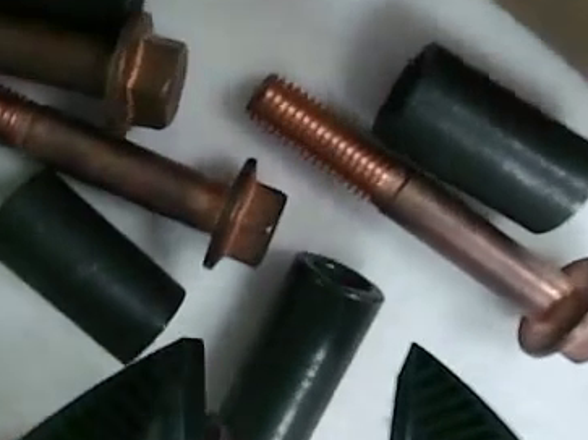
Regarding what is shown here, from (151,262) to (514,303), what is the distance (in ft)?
0.211

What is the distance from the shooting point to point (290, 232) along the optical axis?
0.135 m

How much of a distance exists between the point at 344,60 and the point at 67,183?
5.3 centimetres

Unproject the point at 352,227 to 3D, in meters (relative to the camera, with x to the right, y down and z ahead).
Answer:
(0.011, 0.001, 0.135)

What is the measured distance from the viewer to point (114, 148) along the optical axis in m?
0.120

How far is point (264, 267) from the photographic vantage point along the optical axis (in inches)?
5.36

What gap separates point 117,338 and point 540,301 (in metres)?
0.073

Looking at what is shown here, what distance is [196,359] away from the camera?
136 millimetres

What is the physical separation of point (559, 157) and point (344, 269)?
40mm

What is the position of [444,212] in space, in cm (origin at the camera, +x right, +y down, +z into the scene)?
(2.5, -0.1, 12.4)

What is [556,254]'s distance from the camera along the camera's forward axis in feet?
0.448

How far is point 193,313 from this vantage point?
138 mm

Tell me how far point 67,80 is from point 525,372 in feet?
0.325

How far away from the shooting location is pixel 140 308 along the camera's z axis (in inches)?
4.81

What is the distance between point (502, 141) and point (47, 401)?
0.098m

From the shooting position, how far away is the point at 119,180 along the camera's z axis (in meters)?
0.120

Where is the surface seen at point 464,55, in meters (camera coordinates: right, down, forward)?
(0.029, -0.028, 0.129)

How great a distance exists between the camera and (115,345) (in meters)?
0.126
